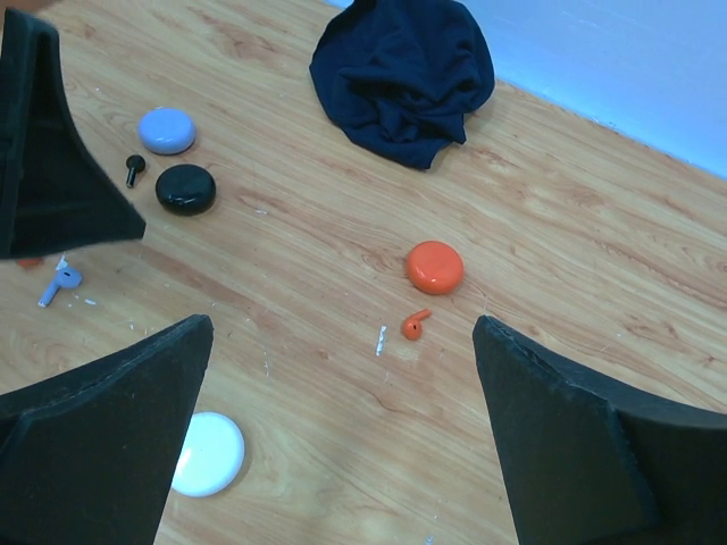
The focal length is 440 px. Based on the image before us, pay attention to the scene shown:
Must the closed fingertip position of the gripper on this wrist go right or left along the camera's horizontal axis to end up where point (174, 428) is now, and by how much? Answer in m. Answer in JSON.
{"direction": "left", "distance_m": 0.045}

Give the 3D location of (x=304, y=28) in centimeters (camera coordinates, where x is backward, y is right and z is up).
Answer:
(-55.7, -7.0, 30.5)

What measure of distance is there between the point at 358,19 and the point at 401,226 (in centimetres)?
24.8

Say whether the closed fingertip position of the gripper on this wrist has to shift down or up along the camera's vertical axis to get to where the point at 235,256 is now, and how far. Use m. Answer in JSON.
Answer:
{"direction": "up", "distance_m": 0.031}

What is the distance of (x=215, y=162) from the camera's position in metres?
0.42

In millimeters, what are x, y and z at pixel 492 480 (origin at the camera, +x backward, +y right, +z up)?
(-309, 93, -149)

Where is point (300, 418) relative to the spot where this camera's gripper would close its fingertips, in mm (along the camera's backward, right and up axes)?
(-159, -35, -84)

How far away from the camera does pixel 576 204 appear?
0.47 metres

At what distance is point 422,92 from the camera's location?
1.456 ft

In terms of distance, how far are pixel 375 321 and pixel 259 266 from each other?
0.347 ft

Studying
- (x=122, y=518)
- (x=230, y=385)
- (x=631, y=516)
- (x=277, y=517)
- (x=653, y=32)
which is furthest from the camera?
(x=653, y=32)

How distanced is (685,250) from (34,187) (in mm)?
562

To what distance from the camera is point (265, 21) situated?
551 millimetres

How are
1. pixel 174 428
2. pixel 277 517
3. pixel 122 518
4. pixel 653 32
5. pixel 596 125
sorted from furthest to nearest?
pixel 596 125 > pixel 653 32 > pixel 277 517 > pixel 174 428 > pixel 122 518

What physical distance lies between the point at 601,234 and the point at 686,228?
11.6 centimetres

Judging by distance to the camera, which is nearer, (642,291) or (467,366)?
(467,366)

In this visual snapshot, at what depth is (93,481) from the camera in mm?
85

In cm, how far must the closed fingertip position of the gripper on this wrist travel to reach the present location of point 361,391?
19.1

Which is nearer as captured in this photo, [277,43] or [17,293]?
[17,293]

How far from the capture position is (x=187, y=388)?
132 mm

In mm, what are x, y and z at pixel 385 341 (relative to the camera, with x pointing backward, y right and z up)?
(-350, 20, -57)

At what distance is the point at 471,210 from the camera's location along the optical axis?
1.447 feet

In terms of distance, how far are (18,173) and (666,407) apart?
0.23 m

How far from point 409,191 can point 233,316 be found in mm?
211

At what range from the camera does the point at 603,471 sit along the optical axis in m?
0.07

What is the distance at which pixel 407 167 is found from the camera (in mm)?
457

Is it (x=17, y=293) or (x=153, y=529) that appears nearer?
(x=153, y=529)
